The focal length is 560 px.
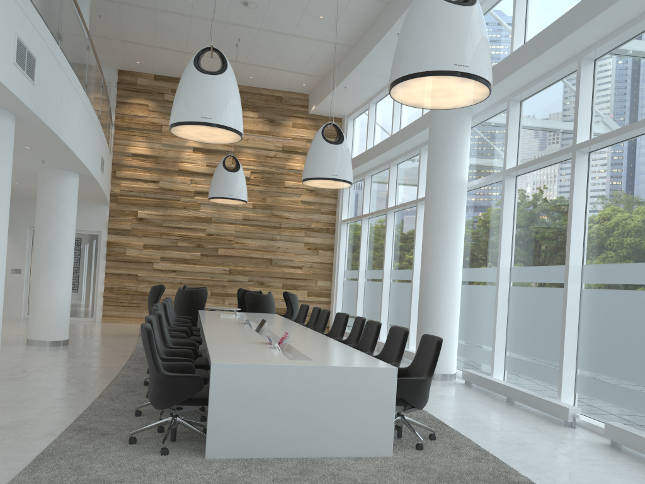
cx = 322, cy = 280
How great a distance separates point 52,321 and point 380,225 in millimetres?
7464

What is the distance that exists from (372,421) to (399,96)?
111 inches

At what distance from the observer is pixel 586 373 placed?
636 centimetres

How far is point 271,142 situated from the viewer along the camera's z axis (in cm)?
1557

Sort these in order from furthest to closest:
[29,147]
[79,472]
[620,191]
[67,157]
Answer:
[67,157] > [29,147] > [620,191] > [79,472]

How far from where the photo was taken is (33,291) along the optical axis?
31.8ft

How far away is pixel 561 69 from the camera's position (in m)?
6.92

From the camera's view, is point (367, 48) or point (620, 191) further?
point (367, 48)

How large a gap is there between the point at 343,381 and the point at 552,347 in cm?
373

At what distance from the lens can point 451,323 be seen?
8.72 metres

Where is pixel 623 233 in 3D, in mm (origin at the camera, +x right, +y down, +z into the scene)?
(3184, -500, 5913)

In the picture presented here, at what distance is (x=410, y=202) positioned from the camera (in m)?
11.5

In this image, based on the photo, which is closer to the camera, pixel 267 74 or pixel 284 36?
pixel 284 36

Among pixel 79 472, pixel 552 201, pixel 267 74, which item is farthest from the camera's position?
pixel 267 74

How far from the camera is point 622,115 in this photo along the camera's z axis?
19.8 ft

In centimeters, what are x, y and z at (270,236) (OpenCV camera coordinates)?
(-145, -125, 1559)

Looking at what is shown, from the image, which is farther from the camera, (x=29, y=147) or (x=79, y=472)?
(x=29, y=147)

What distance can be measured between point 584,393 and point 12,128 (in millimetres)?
7161

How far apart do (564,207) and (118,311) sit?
11663mm

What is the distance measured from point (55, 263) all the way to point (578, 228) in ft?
27.1

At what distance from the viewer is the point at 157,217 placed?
49.1 ft

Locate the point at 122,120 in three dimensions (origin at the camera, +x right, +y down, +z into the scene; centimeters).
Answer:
(-531, -426, 1482)

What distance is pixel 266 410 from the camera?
170 inches
